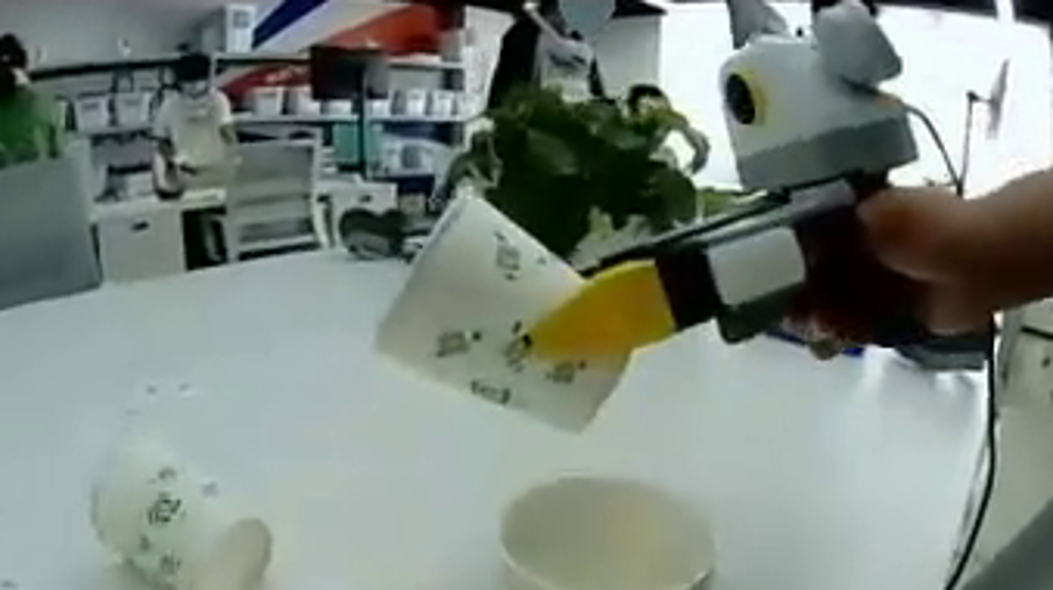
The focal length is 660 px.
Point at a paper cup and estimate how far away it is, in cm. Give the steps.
Position in the image: (486, 281)
Edges: (476, 395), (552, 256)
Span in the image = sqrt((552 - 476)^2 + (395 - 256)^2) = 158 px
True span ≈ 5.7 cm
Distance = focal length * true span / span in the image = 660 * 5.7 / 158 = 23.8 cm
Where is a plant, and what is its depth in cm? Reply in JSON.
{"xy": [554, 163], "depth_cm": 77.4}
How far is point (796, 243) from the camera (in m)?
0.20
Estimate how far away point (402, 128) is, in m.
5.53
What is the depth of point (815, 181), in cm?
21.8
